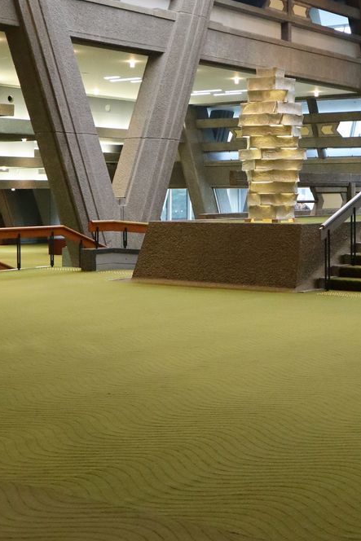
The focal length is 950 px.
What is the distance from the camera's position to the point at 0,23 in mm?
16344

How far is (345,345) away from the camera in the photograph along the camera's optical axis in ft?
25.7

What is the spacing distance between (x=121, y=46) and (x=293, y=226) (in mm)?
8458

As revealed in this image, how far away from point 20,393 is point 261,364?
183 cm

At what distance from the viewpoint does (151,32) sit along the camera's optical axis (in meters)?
19.4

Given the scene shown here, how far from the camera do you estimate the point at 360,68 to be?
26.6 m

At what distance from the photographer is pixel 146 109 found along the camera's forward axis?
64.2 feet

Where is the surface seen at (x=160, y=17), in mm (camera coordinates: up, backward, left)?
(5304, -19570, 441)

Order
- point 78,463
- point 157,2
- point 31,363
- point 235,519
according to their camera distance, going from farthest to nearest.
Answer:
point 157,2 → point 31,363 → point 78,463 → point 235,519

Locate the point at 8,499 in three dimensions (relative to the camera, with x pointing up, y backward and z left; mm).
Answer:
(-947, -4127, 714)

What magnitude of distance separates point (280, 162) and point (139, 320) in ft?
15.0

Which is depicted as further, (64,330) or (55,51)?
(55,51)

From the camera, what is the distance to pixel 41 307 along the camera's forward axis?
416 inches

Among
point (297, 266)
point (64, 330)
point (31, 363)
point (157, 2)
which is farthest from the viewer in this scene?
point (157, 2)

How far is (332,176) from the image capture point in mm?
18432

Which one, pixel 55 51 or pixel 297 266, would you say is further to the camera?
pixel 55 51

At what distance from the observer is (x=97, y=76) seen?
2590cm

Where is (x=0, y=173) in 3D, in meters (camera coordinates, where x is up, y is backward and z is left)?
(2.93, -28.67, 5.40)

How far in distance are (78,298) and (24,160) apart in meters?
16.8

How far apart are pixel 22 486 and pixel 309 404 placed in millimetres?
2066

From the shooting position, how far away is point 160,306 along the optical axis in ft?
34.1

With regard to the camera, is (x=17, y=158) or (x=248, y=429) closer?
(x=248, y=429)

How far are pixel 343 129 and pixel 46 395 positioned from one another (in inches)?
984
